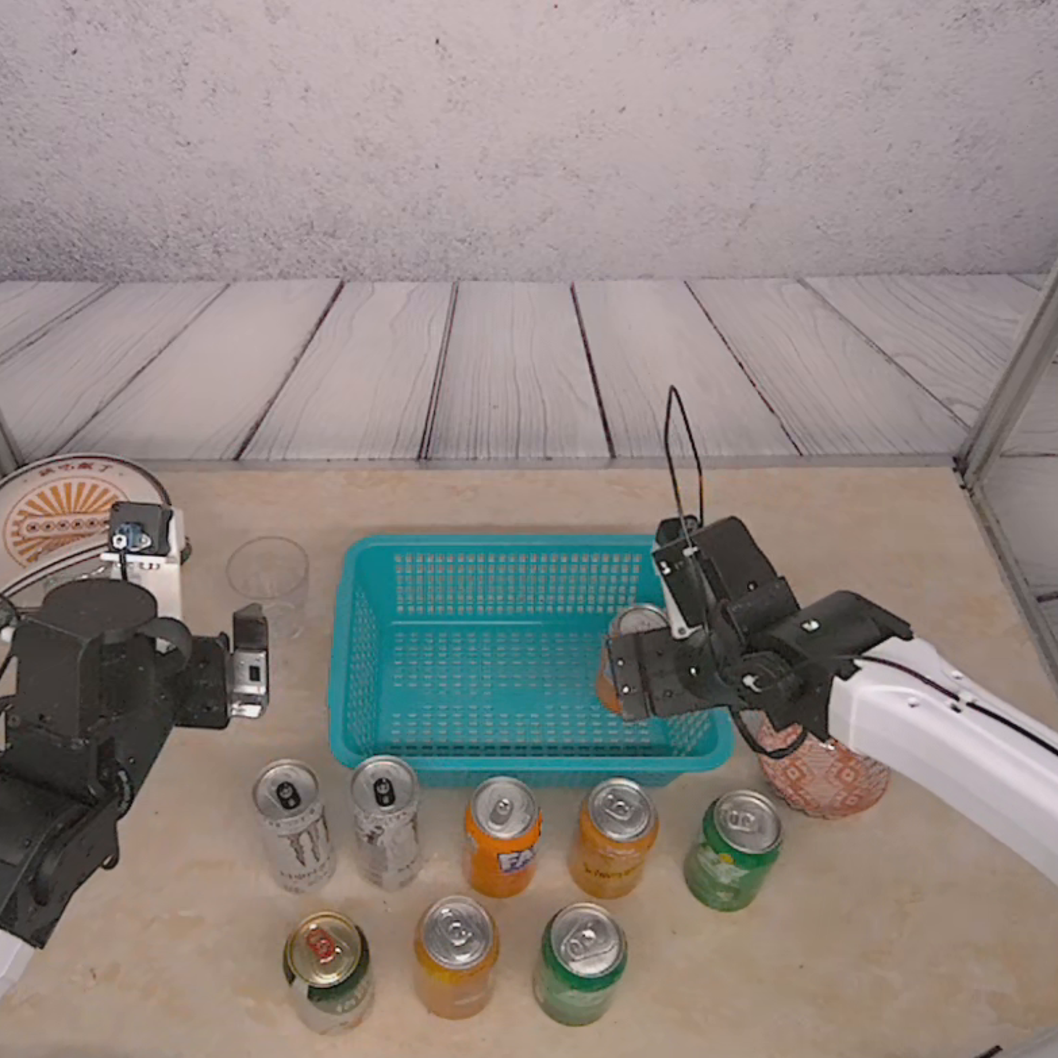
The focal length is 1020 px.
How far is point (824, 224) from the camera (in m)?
1.034
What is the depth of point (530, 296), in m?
1.087
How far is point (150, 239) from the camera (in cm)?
104.5
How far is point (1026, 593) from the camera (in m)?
1.164
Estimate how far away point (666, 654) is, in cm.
77.4
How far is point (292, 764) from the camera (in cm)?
81.9
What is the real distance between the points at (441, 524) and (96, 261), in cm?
46.6
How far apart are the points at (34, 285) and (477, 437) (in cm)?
52.3
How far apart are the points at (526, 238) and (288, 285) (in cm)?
25.5
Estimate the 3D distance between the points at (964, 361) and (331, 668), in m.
0.800
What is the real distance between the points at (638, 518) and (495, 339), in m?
0.266
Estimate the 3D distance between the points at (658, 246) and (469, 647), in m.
0.456
